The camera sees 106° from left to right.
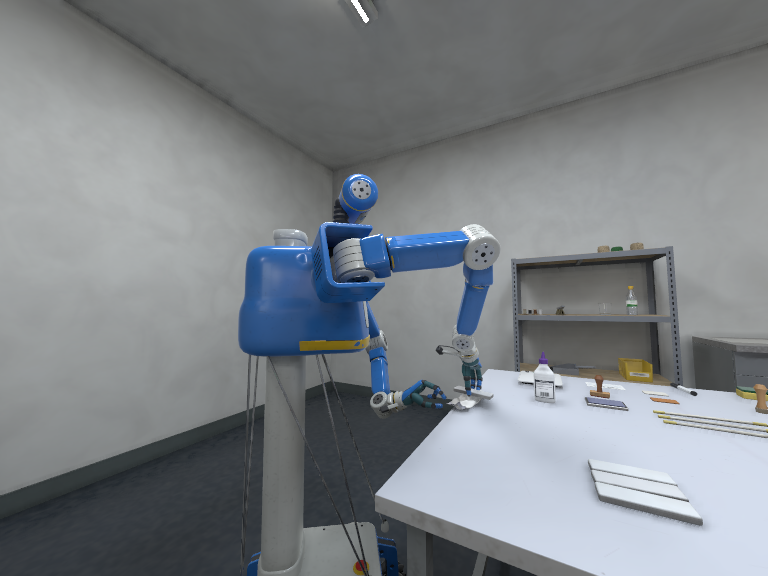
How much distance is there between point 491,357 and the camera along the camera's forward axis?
2881 mm

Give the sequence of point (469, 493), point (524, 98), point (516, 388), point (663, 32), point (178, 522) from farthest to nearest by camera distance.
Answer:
1. point (524, 98)
2. point (663, 32)
3. point (178, 522)
4. point (516, 388)
5. point (469, 493)

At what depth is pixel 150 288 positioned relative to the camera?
2117 millimetres

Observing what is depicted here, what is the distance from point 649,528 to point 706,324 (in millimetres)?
2655

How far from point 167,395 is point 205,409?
346 millimetres

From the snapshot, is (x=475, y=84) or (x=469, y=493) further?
(x=475, y=84)

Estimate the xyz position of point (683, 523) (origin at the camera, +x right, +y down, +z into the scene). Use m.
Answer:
(0.465, 0.365, 0.446)

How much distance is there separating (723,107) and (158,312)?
4540mm

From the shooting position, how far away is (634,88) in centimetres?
244.8

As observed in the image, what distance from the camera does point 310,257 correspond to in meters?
0.791

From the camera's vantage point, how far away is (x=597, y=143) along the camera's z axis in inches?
100.52

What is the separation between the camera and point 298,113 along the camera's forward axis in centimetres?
282.4

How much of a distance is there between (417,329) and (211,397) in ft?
6.851

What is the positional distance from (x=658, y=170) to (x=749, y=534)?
288.2cm

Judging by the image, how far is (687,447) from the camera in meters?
0.686

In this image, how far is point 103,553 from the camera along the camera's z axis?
128.9cm

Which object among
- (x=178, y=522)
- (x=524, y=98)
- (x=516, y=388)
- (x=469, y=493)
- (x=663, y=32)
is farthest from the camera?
(x=524, y=98)

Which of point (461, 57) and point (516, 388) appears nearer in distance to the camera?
point (516, 388)

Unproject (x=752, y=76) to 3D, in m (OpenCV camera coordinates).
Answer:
(2.712, -1.557, 2.116)

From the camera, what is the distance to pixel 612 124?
2.508m

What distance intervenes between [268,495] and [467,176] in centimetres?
315.7

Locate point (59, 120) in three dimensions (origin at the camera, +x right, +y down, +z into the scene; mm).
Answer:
(-1969, -1017, 1745)

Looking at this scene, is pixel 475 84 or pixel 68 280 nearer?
pixel 68 280
